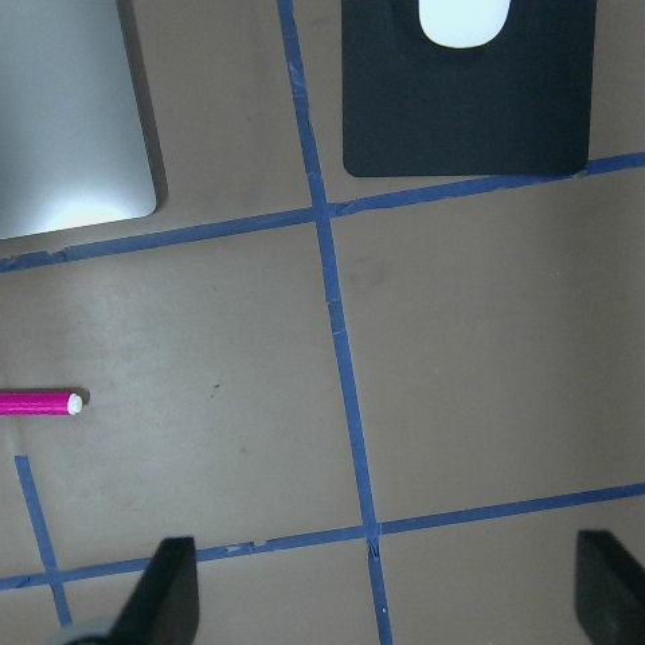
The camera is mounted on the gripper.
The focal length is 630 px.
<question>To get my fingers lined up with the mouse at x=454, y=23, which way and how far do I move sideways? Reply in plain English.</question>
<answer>The sideways correction needed to align the end effector with the mouse at x=454, y=23 is 2.4 inches to the right.</answer>
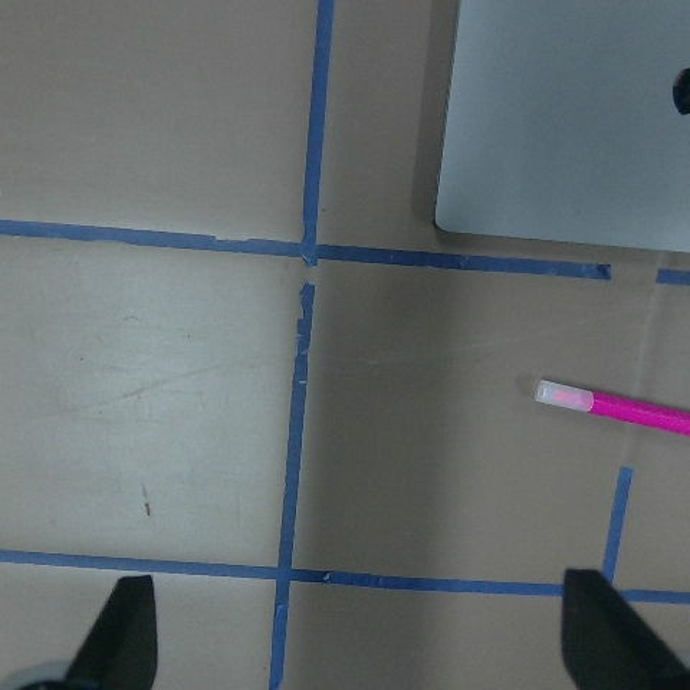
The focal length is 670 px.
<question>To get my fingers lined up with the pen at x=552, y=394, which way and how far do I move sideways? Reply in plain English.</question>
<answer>The sideways correction needed to align the end effector with the pen at x=552, y=394 is 6.2 inches to the right.</answer>
